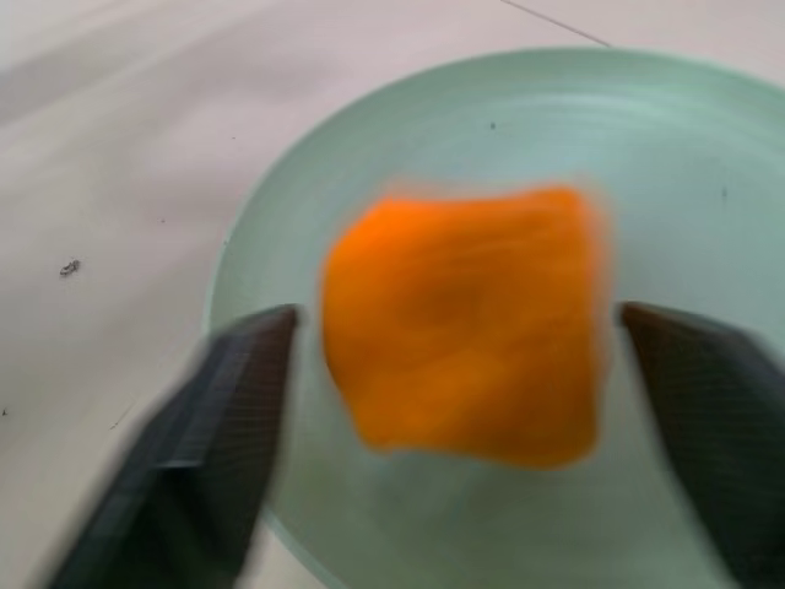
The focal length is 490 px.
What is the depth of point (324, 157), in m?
0.18
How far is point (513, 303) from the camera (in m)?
0.09
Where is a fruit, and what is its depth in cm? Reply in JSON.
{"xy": [467, 324], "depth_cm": 9.0}
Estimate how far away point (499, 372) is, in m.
0.09
